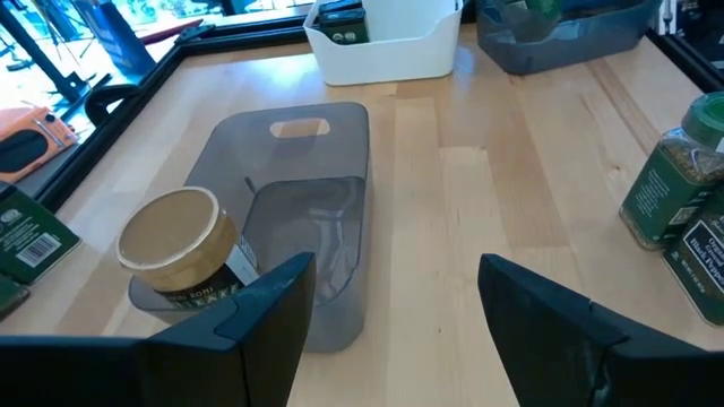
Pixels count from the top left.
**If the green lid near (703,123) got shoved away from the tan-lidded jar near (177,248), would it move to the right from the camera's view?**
yes

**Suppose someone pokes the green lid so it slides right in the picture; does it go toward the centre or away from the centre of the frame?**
away from the centre

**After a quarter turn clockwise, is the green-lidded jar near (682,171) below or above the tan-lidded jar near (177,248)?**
below

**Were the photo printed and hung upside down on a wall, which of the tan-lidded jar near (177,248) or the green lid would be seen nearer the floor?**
the green lid

